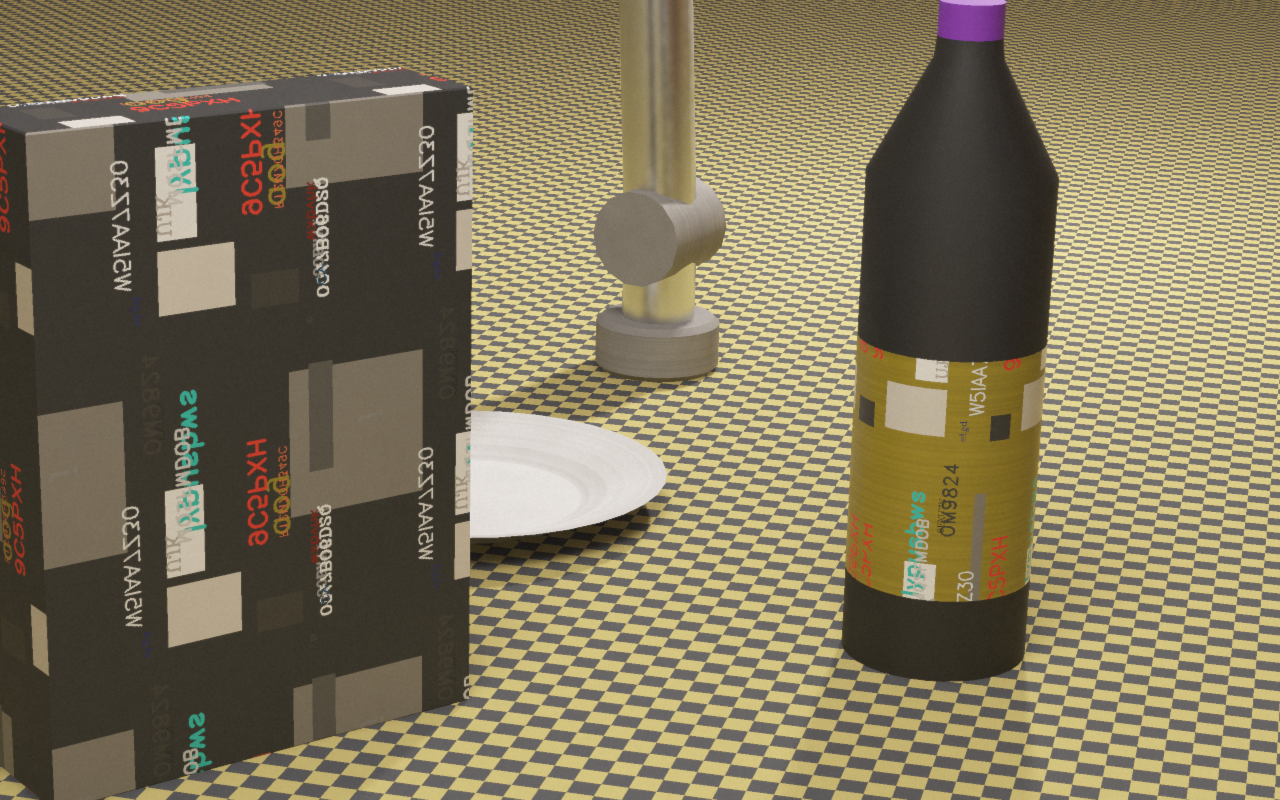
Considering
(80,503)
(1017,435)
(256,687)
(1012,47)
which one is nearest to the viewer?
(80,503)

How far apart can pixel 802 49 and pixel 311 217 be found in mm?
1952

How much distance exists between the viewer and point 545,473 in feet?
4.872

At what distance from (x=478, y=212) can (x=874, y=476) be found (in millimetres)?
974

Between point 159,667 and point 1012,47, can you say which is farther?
point 1012,47

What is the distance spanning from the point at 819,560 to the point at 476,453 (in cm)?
23.9

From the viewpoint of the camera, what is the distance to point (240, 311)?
106.1cm

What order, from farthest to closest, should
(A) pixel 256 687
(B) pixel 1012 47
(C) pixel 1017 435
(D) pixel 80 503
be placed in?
(B) pixel 1012 47 → (C) pixel 1017 435 → (A) pixel 256 687 → (D) pixel 80 503

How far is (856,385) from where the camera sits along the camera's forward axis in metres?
1.219

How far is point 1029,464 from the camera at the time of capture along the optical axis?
120.9cm

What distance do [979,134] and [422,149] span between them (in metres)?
0.249

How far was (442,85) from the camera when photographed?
110.5 cm

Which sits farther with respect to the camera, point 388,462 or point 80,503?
point 388,462

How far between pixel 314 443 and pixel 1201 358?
84.5 cm

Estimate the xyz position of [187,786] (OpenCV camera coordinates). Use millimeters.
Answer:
(-189, 161, 1092)

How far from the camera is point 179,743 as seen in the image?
109.5cm

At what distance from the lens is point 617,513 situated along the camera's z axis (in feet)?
4.517

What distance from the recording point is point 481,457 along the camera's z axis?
1.507m

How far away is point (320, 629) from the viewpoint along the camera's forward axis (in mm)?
1125

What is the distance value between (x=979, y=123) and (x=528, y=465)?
431mm

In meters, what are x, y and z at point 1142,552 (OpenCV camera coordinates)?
(0.268, 0.081, 1.396)

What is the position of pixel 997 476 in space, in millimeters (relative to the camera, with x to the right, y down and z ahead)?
(163, 35, 1196)
